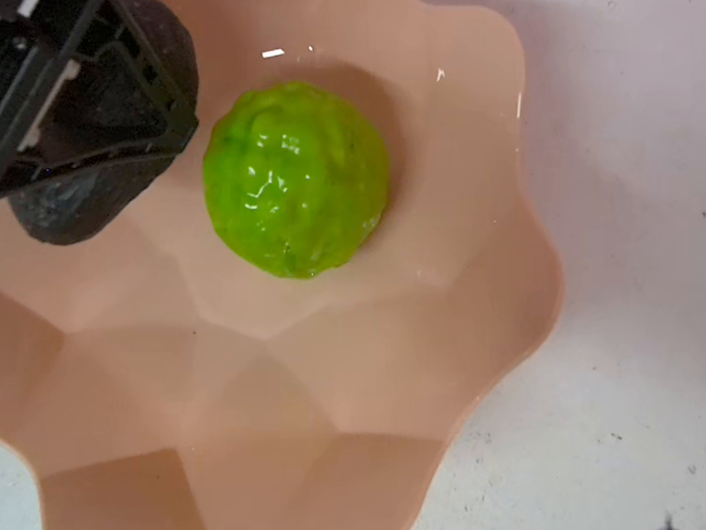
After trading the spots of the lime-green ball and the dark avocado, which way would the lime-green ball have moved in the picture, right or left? Left.
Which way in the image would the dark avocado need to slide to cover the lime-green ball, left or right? Right.
